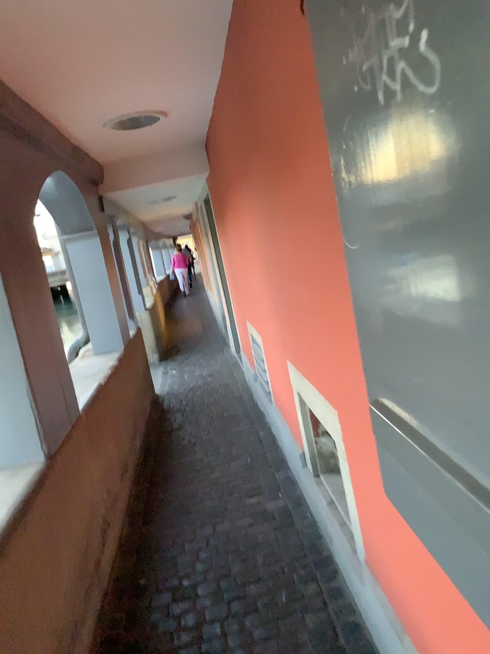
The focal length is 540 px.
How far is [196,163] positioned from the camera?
4809 mm

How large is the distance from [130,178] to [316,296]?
11.7 feet

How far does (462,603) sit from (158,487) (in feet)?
8.55

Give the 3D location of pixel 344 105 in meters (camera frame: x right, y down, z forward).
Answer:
(0.16, -0.34, 0.85)

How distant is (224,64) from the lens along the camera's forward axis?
99.2 inches

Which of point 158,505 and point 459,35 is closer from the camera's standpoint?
point 459,35

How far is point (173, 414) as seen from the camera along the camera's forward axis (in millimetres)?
4750

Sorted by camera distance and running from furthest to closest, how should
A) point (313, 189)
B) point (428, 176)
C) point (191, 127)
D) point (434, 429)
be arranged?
1. point (191, 127)
2. point (313, 189)
3. point (434, 429)
4. point (428, 176)

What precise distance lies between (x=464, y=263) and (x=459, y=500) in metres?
0.30

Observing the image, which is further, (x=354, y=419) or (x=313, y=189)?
(x=354, y=419)

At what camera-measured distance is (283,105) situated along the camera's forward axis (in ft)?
4.92

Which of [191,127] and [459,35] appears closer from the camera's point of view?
[459,35]

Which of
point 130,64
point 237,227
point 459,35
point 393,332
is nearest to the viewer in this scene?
point 459,35

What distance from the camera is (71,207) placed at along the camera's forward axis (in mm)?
4008

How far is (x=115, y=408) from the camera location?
11.5 ft

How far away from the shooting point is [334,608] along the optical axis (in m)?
1.97

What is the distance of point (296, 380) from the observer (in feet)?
8.03

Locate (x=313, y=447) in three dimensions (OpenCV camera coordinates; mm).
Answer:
(318, 577, 2465)

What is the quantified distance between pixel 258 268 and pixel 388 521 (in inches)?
67.8

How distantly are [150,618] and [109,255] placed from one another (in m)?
2.93

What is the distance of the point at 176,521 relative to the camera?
288cm

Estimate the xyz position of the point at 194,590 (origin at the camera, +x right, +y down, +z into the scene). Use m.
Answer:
(-0.21, 1.12, 2.24)

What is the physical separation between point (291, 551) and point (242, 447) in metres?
1.37
